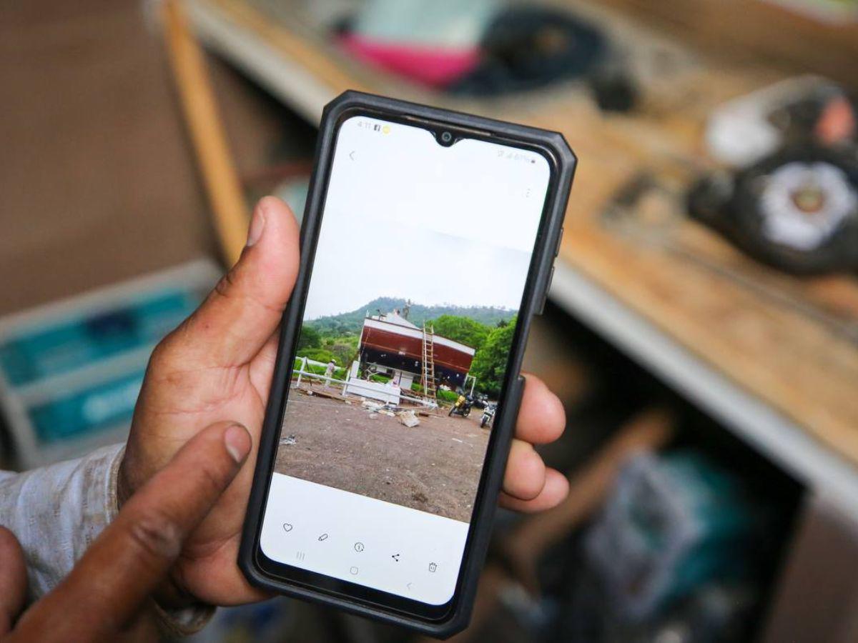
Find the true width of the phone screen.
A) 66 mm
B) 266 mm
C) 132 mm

A)

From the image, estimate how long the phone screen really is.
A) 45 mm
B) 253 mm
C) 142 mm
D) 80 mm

C)

